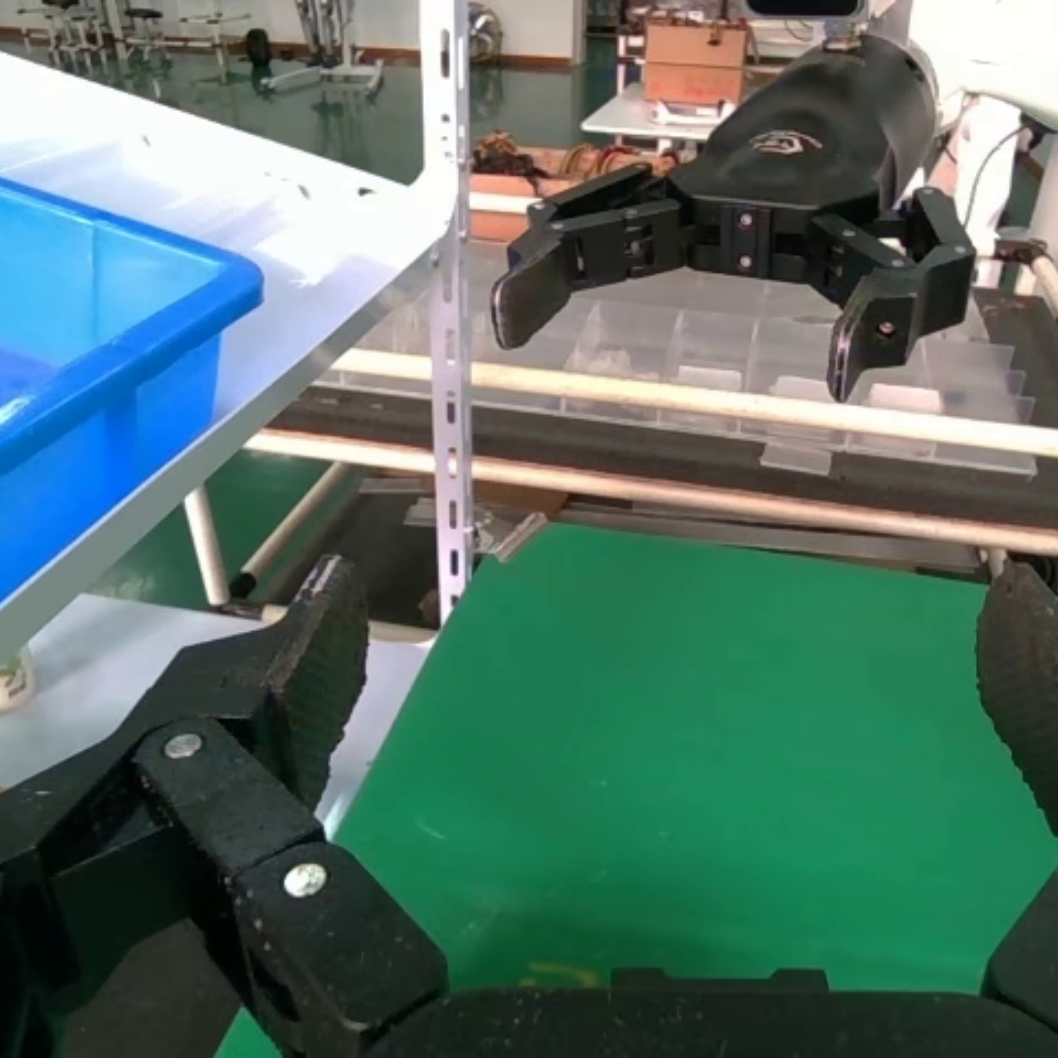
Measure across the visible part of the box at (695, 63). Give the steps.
True span: about 35.0 cm
Opposite edges: (647, 62), (744, 66)
Span in pixels = sqrt((744 - 647)^2 + (66 - 62)^2) = 97 px
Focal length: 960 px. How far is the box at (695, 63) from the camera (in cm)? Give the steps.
Distance = focal length * true span / span in pixels = 960 * 35.0 / 97 = 346.4 cm
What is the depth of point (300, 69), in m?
5.299
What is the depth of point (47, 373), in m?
0.389
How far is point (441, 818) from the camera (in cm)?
58.0
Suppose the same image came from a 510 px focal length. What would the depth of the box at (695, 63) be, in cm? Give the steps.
Distance = focal length * true span / span in pixels = 510 * 35.0 / 97 = 184.0 cm
